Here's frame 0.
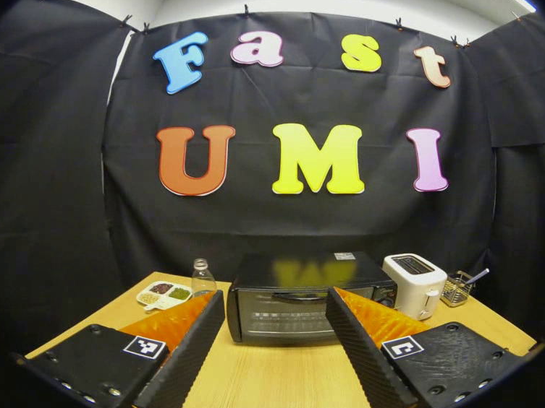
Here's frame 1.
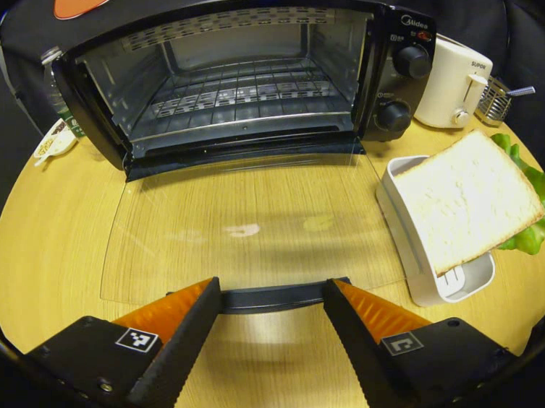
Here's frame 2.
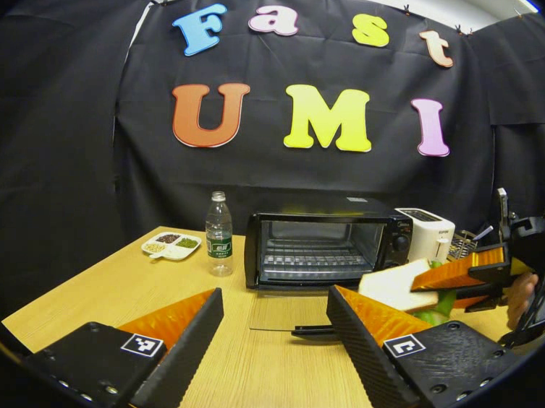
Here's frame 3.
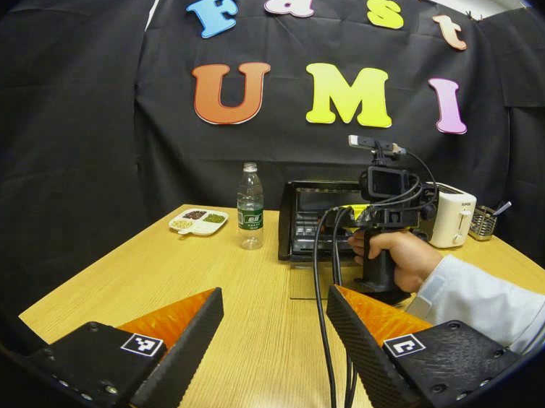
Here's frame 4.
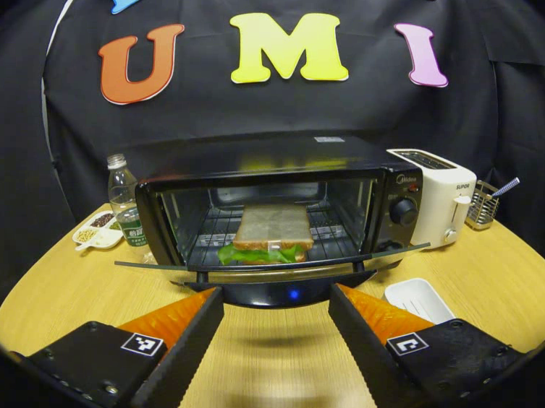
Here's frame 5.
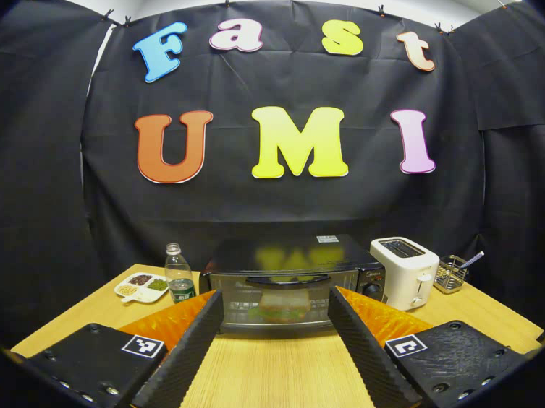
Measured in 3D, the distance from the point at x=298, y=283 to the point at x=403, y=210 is 66 cm.
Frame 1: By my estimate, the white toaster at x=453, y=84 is 18 cm from the camera.
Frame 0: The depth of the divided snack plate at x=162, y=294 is 59 cm.
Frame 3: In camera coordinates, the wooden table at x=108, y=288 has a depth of 33 cm.
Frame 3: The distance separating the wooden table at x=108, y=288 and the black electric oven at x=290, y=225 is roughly 39 cm.
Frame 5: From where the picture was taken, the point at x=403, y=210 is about 80 cm away.
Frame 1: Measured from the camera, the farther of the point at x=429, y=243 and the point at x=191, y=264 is the point at x=191, y=264.
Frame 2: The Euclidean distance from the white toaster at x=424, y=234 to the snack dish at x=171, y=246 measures 67 cm.
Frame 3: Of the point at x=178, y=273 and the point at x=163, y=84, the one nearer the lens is the point at x=178, y=273.
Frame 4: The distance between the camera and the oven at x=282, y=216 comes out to 35 cm.
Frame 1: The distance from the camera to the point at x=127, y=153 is 22 cm.
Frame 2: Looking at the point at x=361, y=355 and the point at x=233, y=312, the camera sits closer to the point at x=361, y=355.
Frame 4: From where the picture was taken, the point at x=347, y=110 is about 62 cm away.
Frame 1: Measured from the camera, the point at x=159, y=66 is 27 cm away.
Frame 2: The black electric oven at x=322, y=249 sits 58 cm from the camera.
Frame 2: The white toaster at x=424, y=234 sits 45 cm from the camera.
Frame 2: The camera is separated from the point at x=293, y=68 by 79 cm.
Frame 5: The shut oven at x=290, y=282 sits 34 cm from the camera.
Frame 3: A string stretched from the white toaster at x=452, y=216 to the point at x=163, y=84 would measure 108 cm.
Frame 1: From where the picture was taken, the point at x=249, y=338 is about 16 cm away.
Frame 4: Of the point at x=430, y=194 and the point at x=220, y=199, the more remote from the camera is the point at x=220, y=199.
